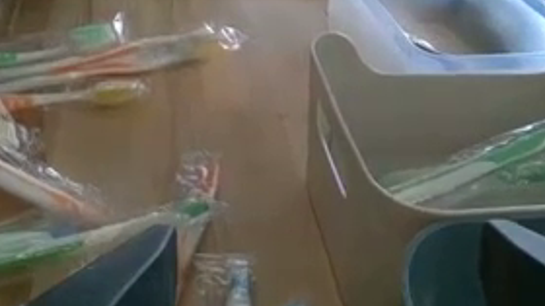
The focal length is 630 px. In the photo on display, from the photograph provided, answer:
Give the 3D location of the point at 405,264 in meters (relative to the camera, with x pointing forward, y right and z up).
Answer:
(0.194, 0.041, -0.034)

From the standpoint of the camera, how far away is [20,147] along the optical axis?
0.337m

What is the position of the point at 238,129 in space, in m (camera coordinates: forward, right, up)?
(0.383, -0.020, 0.014)

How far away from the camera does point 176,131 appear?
1.228 ft

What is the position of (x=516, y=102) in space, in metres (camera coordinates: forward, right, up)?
(0.364, 0.142, 0.030)

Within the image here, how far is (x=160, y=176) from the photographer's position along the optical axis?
1.114 ft

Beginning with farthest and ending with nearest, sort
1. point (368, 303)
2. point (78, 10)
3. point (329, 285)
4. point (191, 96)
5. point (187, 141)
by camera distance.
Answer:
1. point (78, 10)
2. point (191, 96)
3. point (187, 141)
4. point (329, 285)
5. point (368, 303)

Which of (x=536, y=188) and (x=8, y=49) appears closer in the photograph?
(x=536, y=188)

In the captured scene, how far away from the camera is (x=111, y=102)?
0.386 metres

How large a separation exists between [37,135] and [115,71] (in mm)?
77

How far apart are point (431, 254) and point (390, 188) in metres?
0.124

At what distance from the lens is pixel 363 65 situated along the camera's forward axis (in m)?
0.331

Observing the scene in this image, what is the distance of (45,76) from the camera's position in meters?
0.393

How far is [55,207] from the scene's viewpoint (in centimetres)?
30.6

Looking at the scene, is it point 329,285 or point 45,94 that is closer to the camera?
point 329,285

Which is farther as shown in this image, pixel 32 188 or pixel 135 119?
pixel 135 119

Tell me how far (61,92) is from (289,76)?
151 mm

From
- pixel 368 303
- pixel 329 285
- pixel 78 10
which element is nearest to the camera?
pixel 368 303

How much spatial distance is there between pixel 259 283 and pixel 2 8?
0.324 m

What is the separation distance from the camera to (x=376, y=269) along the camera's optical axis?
0.249 metres

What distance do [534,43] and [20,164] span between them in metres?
0.329

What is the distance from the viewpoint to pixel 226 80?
1.396 ft

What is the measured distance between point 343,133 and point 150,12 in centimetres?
29.0
